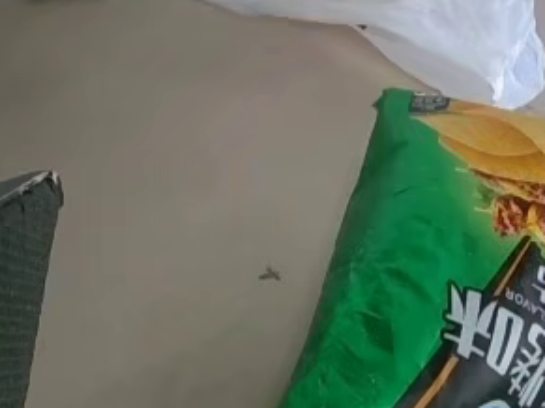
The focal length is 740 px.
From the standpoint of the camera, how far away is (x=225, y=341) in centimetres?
26.9

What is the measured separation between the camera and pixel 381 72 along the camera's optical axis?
1.345 ft

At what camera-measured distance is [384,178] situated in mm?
254

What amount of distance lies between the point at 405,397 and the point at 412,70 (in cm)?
25.6

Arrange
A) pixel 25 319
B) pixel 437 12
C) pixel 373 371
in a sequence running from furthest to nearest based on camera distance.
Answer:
pixel 437 12
pixel 373 371
pixel 25 319

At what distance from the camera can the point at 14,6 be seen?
1.305 feet

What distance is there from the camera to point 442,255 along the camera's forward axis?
22.2 cm

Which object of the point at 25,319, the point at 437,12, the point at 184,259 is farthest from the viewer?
the point at 437,12

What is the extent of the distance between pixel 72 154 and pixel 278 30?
0.156 metres

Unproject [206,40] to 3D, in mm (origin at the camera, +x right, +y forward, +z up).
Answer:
(-36, 404, 91)

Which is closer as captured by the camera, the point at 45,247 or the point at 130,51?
the point at 45,247

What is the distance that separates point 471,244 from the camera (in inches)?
8.92

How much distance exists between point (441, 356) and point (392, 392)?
19mm

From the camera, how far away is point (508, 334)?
0.715 ft

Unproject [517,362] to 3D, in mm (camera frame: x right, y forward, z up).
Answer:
(70, 218, -45)

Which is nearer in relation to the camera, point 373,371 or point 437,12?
point 373,371

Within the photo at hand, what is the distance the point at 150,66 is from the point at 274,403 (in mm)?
196

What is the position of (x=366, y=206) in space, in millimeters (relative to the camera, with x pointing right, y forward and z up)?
(31, 249, -1)

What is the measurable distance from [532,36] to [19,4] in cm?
29.4

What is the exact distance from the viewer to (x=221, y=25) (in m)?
0.418

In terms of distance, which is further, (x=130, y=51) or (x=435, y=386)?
(x=130, y=51)

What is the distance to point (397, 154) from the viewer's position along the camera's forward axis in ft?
0.850

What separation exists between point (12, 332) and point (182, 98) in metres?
0.288
